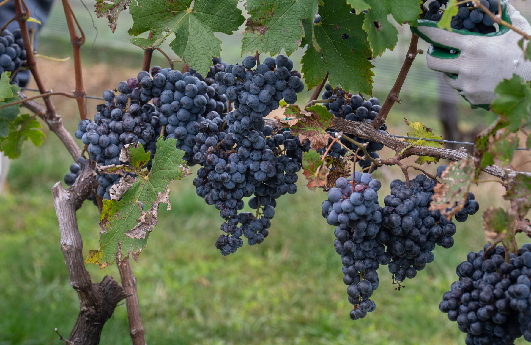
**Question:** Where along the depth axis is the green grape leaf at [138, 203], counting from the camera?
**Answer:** 75.5 cm

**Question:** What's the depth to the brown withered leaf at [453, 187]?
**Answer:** 62.7 cm

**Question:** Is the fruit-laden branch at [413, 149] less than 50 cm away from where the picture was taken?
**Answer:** No

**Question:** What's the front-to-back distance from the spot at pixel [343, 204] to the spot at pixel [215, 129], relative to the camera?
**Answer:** 10.3 cm

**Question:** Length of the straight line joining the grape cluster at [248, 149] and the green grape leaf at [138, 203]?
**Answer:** 15.1 cm

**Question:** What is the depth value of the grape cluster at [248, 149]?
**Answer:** 74.2 cm

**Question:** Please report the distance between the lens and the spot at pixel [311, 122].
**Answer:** 72.7 cm

